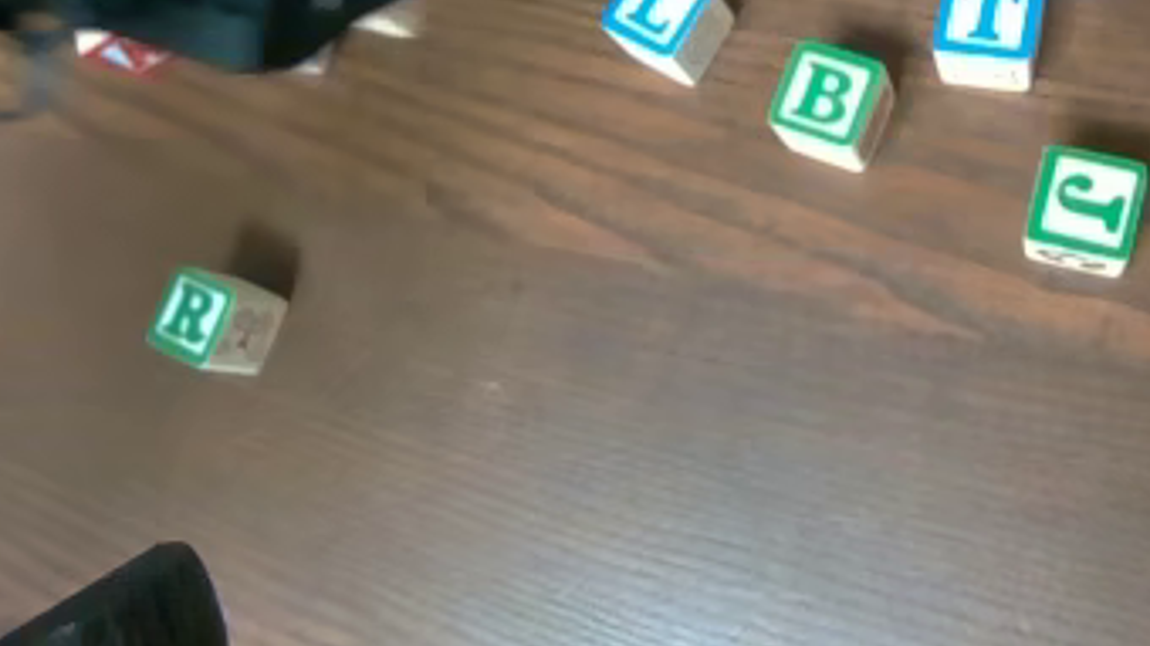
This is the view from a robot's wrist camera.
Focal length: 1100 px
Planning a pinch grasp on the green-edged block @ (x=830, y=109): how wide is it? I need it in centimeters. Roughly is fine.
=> ~3 cm
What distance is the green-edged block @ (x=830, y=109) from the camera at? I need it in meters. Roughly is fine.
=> ~0.34 m
